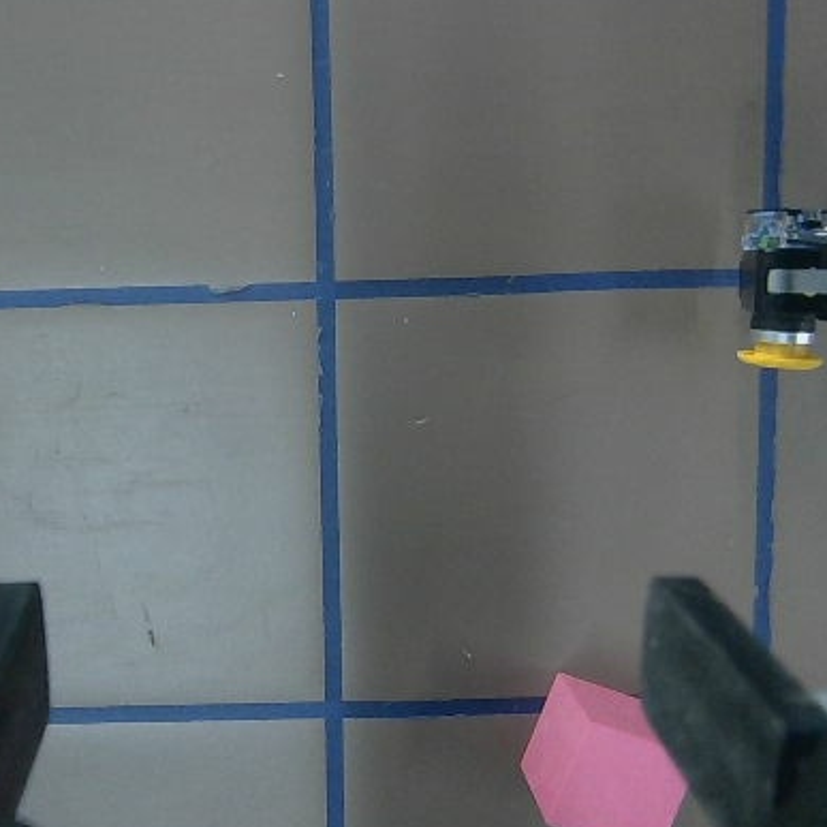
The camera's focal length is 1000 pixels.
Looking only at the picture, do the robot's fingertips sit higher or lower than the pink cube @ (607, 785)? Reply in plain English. In the picture, the robot's fingertips appear higher than the pink cube @ (607, 785).
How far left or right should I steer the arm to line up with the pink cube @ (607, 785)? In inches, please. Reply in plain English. The left/right gap between the gripper fingers and the pink cube @ (607, 785) measures 5.9 in to the right.
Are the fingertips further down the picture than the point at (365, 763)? No.
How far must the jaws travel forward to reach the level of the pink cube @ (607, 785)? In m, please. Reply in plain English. The forward distance from the fingertips along the gripper's axis to the pink cube @ (607, 785) is 0.303 m.
